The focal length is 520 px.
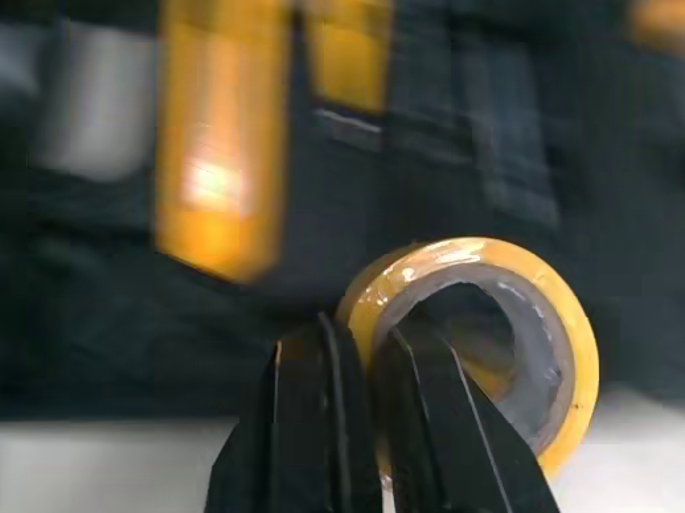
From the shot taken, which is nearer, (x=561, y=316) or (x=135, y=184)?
(x=561, y=316)

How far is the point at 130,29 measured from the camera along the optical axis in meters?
0.192

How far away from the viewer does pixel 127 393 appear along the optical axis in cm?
14.2

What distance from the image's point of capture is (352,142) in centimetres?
17.2

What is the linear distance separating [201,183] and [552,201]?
0.357ft

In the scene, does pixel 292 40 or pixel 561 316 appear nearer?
pixel 561 316

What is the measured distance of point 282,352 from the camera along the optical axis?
0.255ft

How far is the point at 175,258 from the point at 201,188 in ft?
0.081

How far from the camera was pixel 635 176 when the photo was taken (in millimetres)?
161

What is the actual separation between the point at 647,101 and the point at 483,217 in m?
0.070

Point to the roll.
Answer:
(483,341)

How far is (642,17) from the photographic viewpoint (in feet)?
0.606

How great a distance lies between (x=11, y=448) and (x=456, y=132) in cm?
16.4

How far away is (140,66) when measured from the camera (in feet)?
0.609

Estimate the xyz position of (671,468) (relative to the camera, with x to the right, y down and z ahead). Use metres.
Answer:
(0.090, 0.058, 0.141)

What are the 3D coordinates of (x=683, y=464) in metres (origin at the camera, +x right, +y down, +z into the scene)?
(0.093, 0.057, 0.142)

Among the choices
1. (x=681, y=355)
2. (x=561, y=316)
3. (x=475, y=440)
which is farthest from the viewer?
(x=681, y=355)

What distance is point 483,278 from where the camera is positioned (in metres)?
0.090
